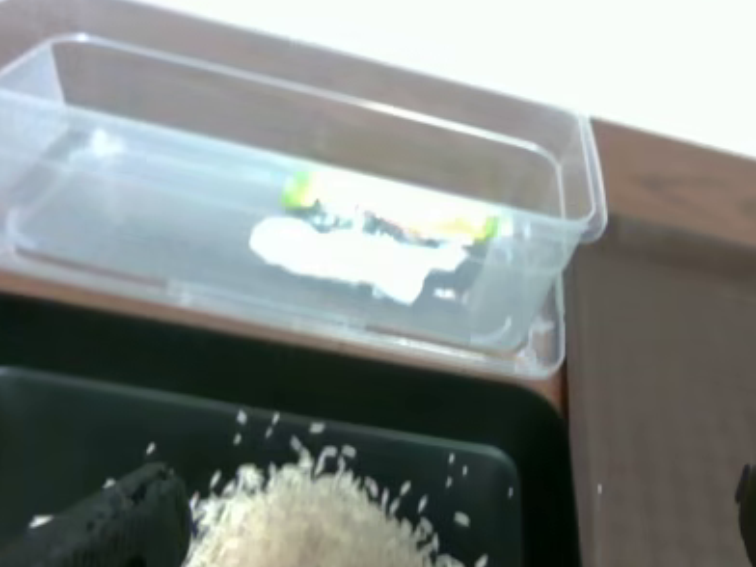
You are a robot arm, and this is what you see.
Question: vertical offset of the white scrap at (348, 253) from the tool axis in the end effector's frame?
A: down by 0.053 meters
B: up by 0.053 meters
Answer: A

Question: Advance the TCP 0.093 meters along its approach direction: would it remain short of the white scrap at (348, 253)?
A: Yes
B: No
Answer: A

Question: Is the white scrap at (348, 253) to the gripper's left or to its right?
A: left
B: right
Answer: A

